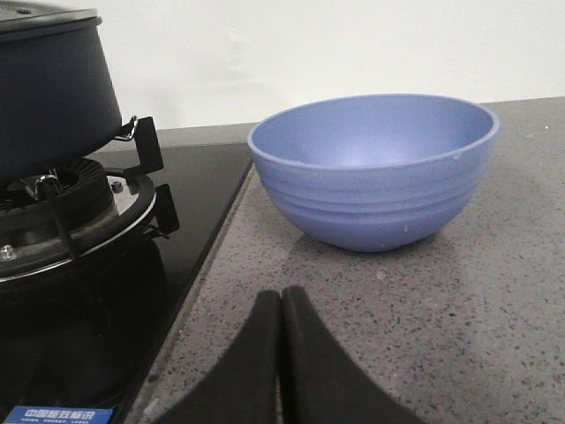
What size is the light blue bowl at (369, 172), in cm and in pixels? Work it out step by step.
True size ≈ 12.3 cm
Edges: (262, 182), (486, 163)
Size in the image = √((486 − 262)² + (182 − 163)²) = 225 px
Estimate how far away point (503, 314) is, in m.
0.21
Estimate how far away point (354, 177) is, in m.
0.21
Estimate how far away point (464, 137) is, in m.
0.29
